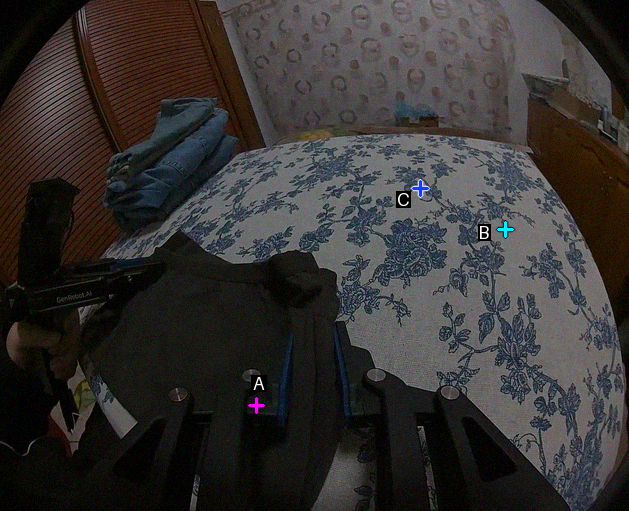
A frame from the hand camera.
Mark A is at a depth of 2.6 inches.
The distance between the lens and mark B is 6.2 inches.
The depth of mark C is 8.9 inches.
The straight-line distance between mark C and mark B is 3.8 inches.
